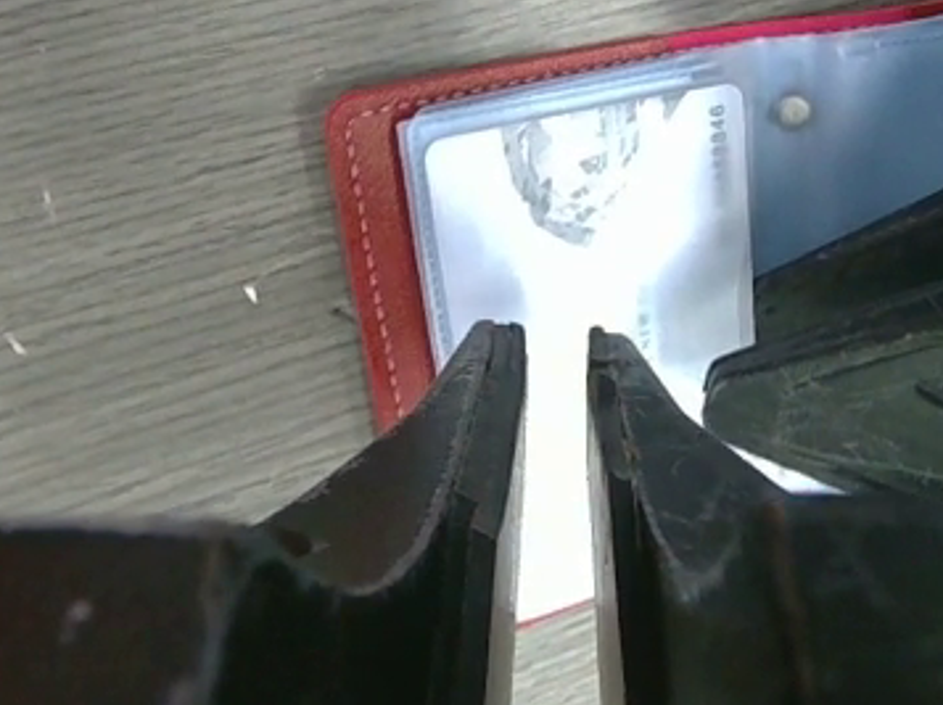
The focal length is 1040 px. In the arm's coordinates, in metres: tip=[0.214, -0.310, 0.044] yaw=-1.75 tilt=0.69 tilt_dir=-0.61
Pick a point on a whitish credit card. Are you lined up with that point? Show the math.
Whitish credit card: at (593, 215)
Spot straight below the gripper: (504, 306)
Offset right in the picture ≈ 0.015 m
Offset up in the picture ≈ 0.015 m
Picture right, in the arm's axes = (cos(yaw), sin(yaw)) = (cos(-1.75), sin(-1.75)) = (-0.178, -0.984)
Picture up, in the arm's axes = (-sin(yaw), cos(yaw)) = (0.984, -0.178)
Move = offset right × picture right + offset up × picture up = 0.015 × (-0.178, -0.984) + 0.015 × (0.984, -0.178) = (0.012, -0.017) m
Target = tip + move = (0.214, -0.310) + (0.012, -0.017) = (0.226, -0.327) m
Length of the move = √(0.012² + (-0.017)²) = 0.021 m
Lined up (within 0.02 m)? 0.021 ≥ 0.02, so no
